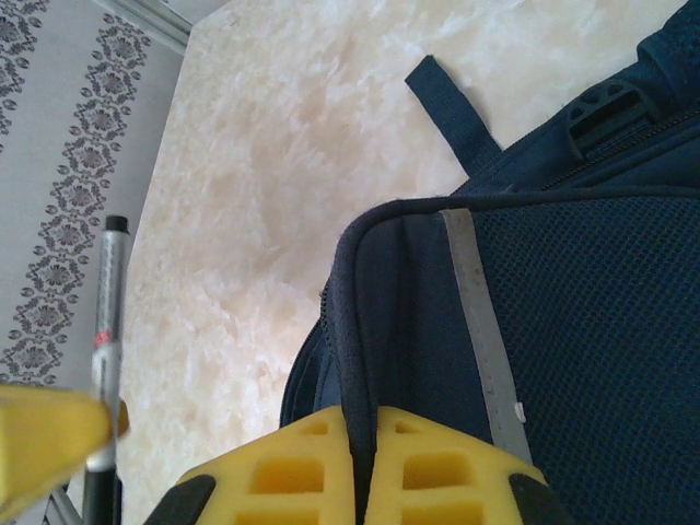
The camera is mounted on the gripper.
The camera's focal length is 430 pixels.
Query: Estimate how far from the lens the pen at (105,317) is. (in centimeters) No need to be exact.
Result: ~17 centimeters
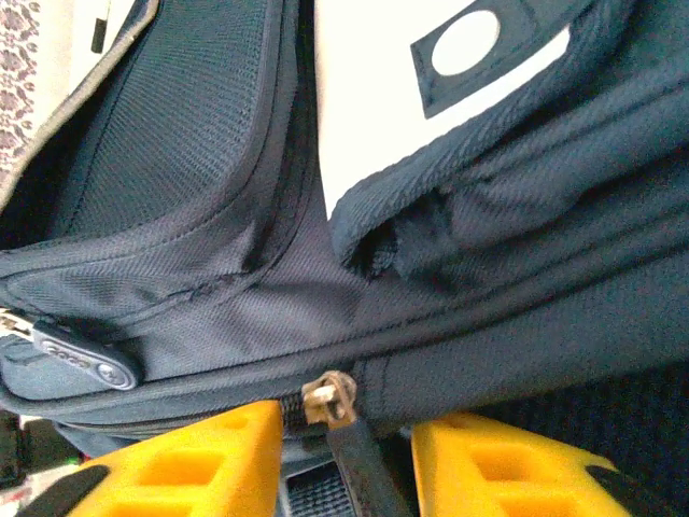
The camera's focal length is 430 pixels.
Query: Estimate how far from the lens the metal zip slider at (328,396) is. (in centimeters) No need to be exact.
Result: ~8 centimeters
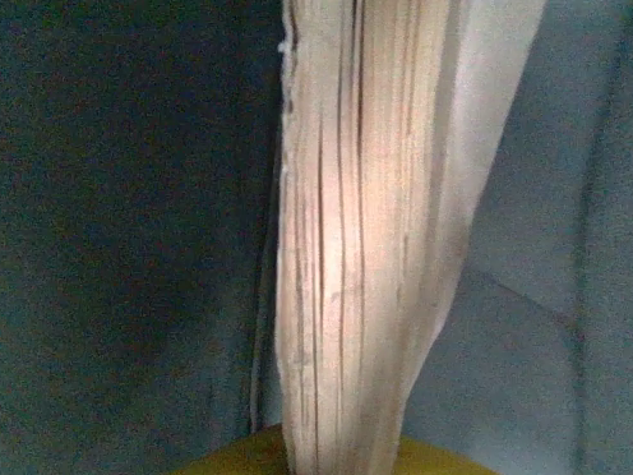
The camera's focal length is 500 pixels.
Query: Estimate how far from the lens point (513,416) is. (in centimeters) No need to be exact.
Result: ~11 centimeters
